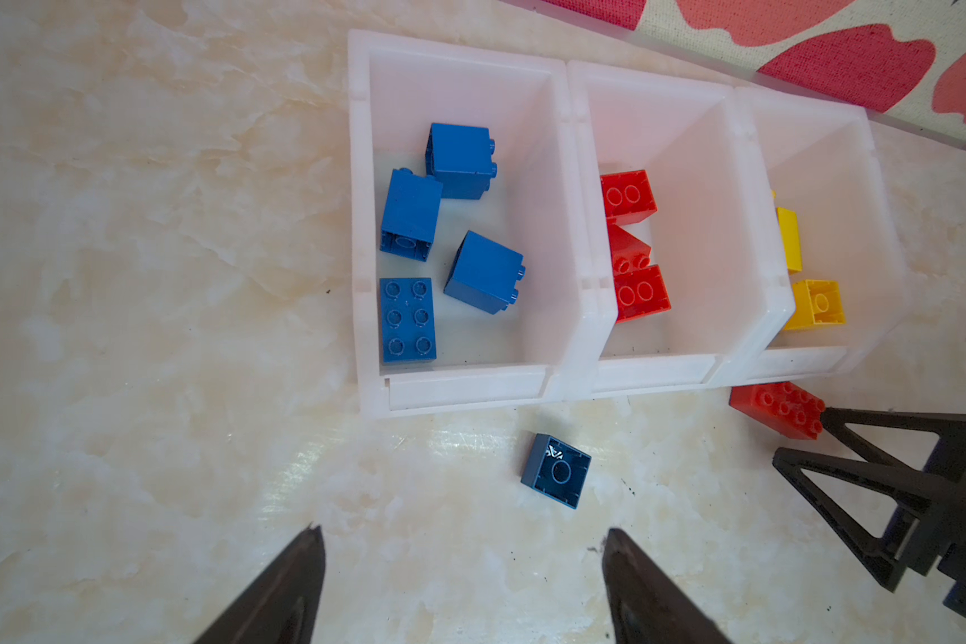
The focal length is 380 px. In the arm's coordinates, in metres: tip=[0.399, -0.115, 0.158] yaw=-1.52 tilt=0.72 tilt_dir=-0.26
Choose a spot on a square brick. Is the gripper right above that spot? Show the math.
Square brick: at (556, 470)
Spot straight below the gripper: (406, 470)
Error right in the image ≈ 0.093 m
Error up in the image ≈ -0.002 m
Image right, in the arm's axes = (cos(yaw), sin(yaw)) = (cos(-1.52), sin(-1.52)) = (0.051, -0.999)
Image up, in the arm's axes = (-sin(yaw), cos(yaw)) = (0.999, 0.051)
Move = error right × image right + error up × image up = 0.093 × (0.051, -0.999) + (-0.002) × (0.999, 0.051) = (0.003, -0.093) m
New position = tip + move = (0.399, -0.115) + (0.003, -0.093) = (0.402, -0.208) m
Distance to move = √(0.003² + (-0.093)²) = 0.093 m
Lined up (within 0.02 m)? 0.093 ≥ 0.02, so no
